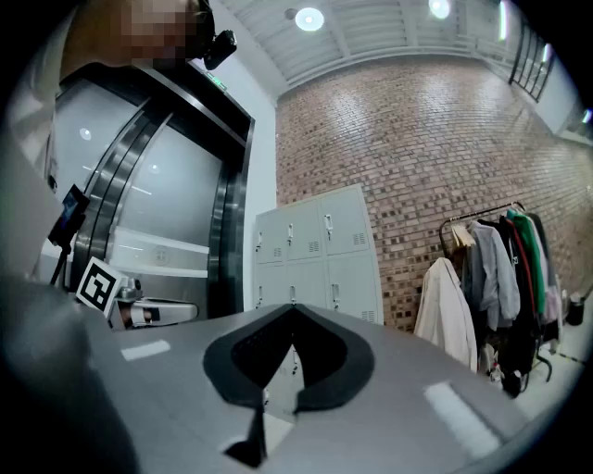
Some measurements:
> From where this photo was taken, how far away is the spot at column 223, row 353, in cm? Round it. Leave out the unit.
4
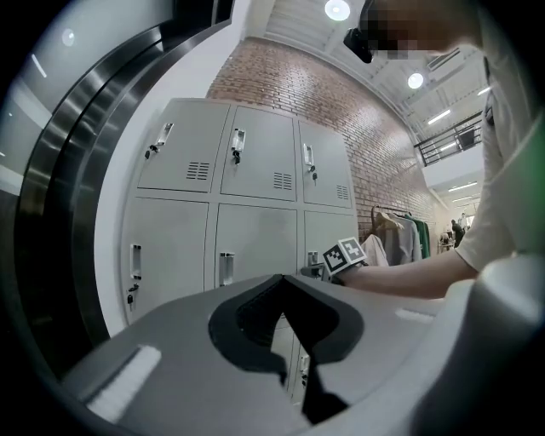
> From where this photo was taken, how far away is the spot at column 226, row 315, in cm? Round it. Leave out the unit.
5
